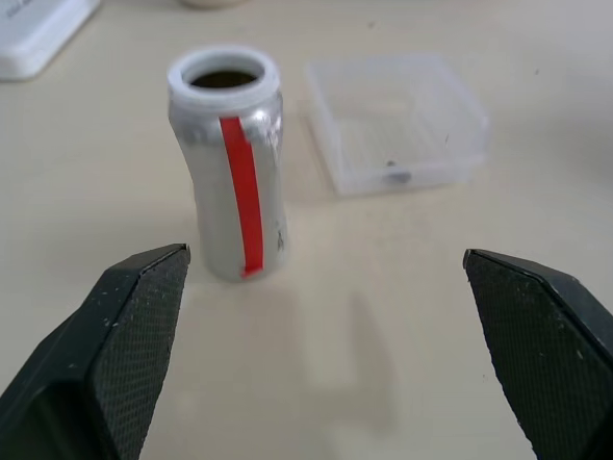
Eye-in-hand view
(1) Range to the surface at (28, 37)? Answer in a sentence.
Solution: The surface at (28, 37) appears at a camera distance of 36.3 cm.
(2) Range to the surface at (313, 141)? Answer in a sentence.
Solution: The surface at (313, 141) appears at a camera distance of 29.8 cm.
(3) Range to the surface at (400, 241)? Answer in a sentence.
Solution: The surface at (400, 241) appears at a camera distance of 23.3 cm.
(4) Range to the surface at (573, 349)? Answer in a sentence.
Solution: The surface at (573, 349) appears at a camera distance of 6.5 cm.
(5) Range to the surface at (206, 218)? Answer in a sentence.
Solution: The surface at (206, 218) appears at a camera distance of 18.8 cm.
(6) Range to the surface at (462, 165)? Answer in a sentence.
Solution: The surface at (462, 165) appears at a camera distance of 26.7 cm.
